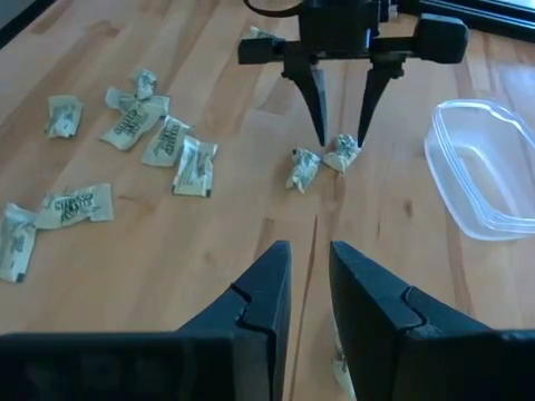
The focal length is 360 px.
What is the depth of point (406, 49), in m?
0.290
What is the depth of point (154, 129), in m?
0.346
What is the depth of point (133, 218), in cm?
29.0
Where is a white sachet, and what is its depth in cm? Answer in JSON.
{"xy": [78, 206], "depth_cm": 28.4}
